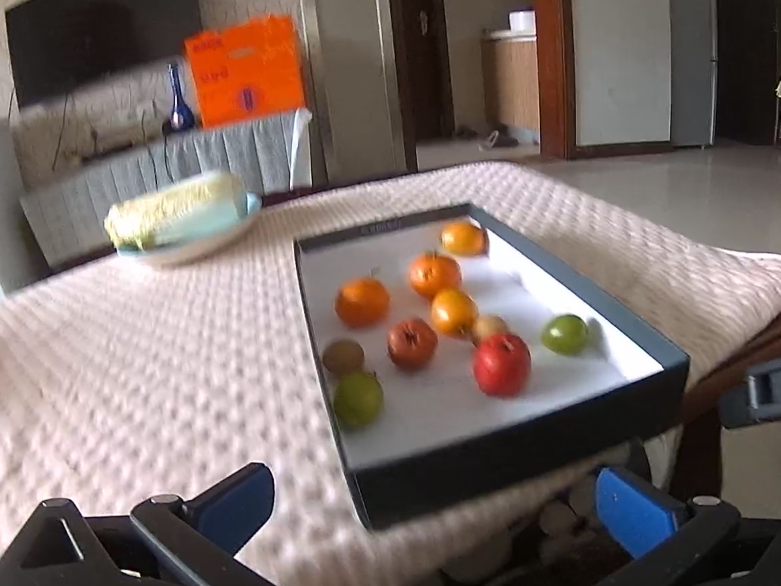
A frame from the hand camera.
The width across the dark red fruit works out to 3 cm.
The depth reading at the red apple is 27 cm.
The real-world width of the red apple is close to 3 cm.
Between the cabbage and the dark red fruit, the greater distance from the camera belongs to the cabbage.
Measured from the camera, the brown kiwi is 30 cm away.
